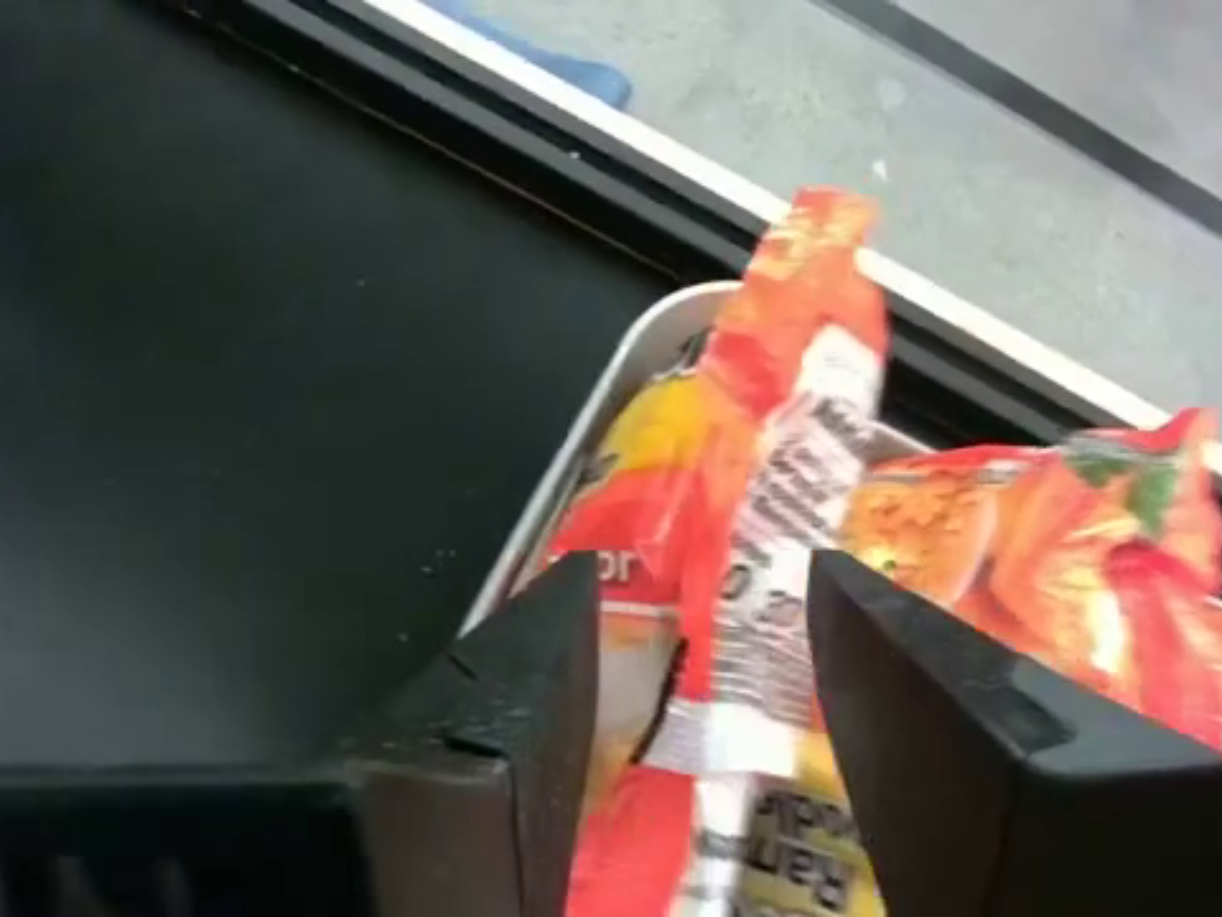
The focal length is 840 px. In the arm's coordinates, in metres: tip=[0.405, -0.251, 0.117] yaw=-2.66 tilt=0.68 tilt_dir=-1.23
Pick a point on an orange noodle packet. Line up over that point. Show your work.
Orange noodle packet: at (775, 551)
Spot straight below the gripper: (724, 594)
Error right in the picture ≈ 0.005 m
Error up in the picture ≈ 0.004 m
Picture right, in the arm's axes = (cos(yaw), sin(yaw)) = (cos(-2.66), sin(-2.66)) = (-0.886, -0.463)
Picture up, in the arm's axes = (-sin(yaw), cos(yaw)) = (0.463, -0.886)
Move = error right · picture right + error up · picture up = 0.005 · (-0.886, -0.463) + 0.004 · (0.463, -0.886) = (-0.003, -0.006) m
Goal = tip + move = (0.405, -0.251) + (-0.003, -0.006) = (0.402, -0.257) m
Distance to move = √((-0.003)² + (-0.006)²) = 0.007 m
Lined up before the move (within 0.02 m)? 0.007 < 0.02, so yes
